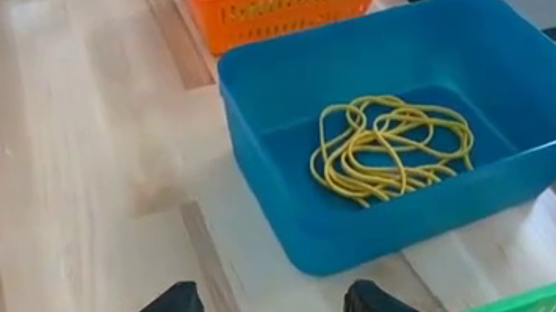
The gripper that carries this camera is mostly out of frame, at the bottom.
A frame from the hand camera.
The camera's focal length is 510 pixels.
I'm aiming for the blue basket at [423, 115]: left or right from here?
right
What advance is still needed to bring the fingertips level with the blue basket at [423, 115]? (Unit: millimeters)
240 mm
